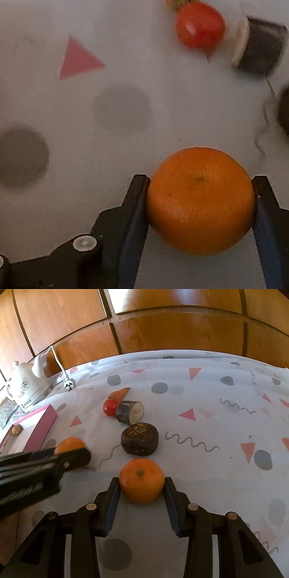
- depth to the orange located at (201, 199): 10.0cm
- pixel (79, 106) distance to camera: 15.3cm
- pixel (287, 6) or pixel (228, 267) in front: Pixel (228, 267)
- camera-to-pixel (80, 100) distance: 15.5cm
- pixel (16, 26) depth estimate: 17.2cm
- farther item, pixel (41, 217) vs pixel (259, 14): Pixel (259, 14)
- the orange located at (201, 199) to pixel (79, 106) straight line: 8.2cm
